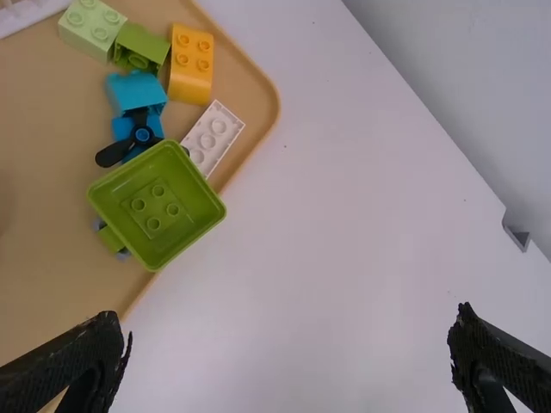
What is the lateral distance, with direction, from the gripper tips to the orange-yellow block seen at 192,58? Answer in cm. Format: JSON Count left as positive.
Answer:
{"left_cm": 7.1}
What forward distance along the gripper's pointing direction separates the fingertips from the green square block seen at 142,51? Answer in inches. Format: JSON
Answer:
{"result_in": 7.3}
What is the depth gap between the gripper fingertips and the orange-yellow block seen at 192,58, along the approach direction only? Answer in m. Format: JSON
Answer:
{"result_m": 0.216}
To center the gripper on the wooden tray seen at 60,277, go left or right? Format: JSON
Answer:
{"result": "left"}
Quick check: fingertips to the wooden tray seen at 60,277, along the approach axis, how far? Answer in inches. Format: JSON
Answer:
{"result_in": 4.3}
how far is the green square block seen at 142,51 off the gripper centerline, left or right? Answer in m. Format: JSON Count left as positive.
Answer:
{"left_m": 0.098}
